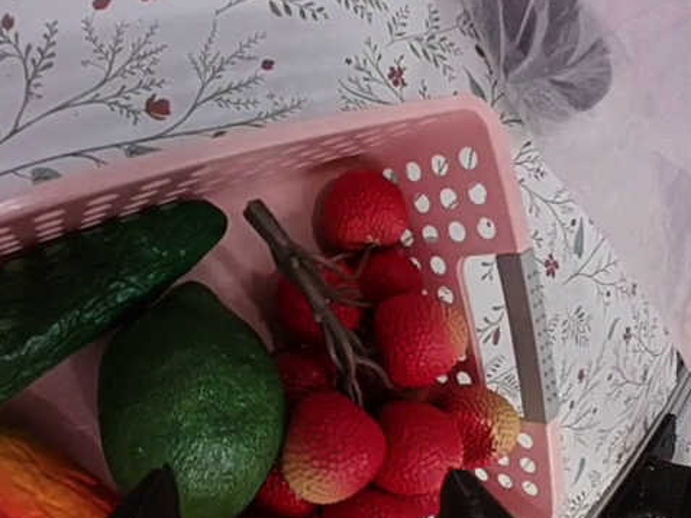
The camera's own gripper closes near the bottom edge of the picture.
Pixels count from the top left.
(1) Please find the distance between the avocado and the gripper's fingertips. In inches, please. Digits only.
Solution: 2.1
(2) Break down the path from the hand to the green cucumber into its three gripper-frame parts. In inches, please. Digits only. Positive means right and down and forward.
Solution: [-3.6, -0.4, +1.7]
